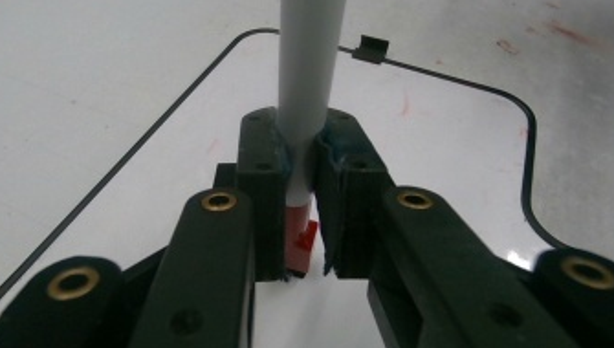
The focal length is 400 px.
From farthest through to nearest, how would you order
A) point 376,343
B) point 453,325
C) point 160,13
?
point 160,13 → point 376,343 → point 453,325

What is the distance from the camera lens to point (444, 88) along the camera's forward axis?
20.9cm

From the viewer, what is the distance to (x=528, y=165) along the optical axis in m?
0.181

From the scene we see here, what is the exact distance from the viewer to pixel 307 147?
9.6 cm

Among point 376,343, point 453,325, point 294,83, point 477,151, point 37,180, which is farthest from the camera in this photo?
point 477,151

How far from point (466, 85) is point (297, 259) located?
142mm

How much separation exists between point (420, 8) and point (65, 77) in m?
0.221

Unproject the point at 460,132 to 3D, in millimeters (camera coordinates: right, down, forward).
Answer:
(71, -19, 190)

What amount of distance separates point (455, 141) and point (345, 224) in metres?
0.122

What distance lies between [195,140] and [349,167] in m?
0.114

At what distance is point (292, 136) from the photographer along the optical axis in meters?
0.093

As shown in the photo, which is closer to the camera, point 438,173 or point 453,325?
point 453,325

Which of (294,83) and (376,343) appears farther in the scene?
(376,343)

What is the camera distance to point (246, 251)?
0.060m

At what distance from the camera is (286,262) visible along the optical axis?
13.2 centimetres

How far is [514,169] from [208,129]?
0.136m

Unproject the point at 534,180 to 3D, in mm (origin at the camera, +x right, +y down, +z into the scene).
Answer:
(97, 3, 179)

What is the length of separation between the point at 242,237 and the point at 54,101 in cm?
18.0

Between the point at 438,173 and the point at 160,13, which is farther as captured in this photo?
the point at 160,13

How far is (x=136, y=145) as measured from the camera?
0.173 metres

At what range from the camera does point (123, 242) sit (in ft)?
0.469

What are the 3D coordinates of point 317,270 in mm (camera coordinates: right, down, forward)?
(4, 34, 142)

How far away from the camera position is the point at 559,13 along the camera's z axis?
271 millimetres
